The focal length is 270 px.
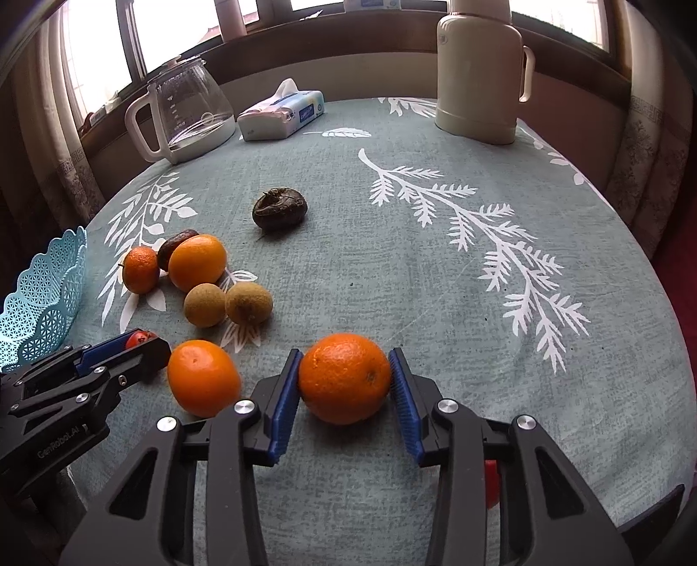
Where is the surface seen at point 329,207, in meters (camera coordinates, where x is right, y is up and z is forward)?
(-0.014, 0.066, 0.215)

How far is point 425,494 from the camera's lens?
85 mm

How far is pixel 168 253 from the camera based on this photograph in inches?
6.72

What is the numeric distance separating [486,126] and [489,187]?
0.473ft

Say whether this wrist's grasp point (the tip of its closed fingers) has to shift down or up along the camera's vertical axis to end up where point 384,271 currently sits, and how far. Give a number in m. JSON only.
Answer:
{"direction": "up", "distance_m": 0.046}

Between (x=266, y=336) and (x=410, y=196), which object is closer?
(x=266, y=336)

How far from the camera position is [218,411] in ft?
0.349

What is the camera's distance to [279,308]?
15.8cm

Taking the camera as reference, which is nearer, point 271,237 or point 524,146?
point 271,237

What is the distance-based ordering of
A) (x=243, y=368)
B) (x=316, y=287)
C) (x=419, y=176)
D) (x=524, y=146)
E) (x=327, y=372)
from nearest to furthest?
1. (x=327, y=372)
2. (x=243, y=368)
3. (x=316, y=287)
4. (x=419, y=176)
5. (x=524, y=146)

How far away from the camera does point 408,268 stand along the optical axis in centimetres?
16.3

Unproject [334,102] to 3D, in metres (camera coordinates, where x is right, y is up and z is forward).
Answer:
(-0.023, 0.365, 0.440)

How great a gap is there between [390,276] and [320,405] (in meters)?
0.091

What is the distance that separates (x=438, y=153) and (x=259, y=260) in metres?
0.219

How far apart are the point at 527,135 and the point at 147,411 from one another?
0.552 meters

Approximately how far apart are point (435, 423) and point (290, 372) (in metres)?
0.058

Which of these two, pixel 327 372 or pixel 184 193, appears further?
pixel 184 193

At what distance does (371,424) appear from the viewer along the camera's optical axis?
11.0cm

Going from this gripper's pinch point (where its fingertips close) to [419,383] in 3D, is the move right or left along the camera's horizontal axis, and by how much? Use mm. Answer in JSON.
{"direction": "right", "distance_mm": 27}

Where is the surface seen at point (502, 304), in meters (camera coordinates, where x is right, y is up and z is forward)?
(0.092, -0.010, 0.139)

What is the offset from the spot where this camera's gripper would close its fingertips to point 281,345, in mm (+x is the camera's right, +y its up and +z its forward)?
(-37, 5, 13)

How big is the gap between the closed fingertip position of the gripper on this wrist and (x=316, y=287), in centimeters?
5.4

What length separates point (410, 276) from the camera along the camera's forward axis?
0.159 m

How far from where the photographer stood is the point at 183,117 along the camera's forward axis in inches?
14.08

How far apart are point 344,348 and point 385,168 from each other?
0.656 ft

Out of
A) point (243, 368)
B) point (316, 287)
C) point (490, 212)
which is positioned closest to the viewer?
point (243, 368)

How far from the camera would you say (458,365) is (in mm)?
122
